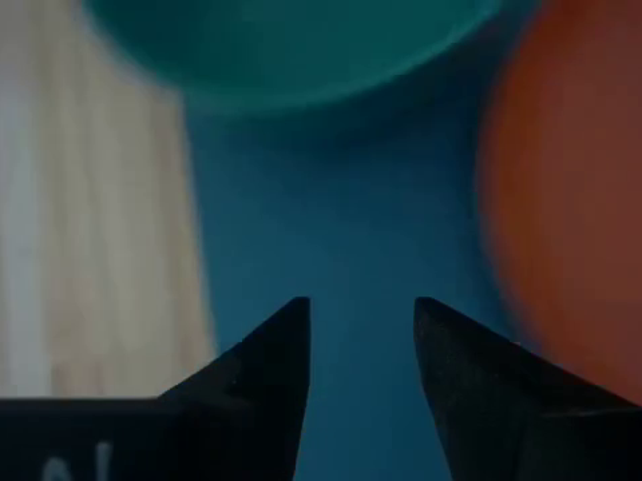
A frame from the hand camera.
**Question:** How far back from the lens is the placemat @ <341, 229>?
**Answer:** About 6.7 in.

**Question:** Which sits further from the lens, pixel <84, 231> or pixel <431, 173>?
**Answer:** That would be pixel <84, 231>.

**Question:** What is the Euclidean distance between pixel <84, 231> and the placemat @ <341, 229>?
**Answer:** 4.7 in or so.

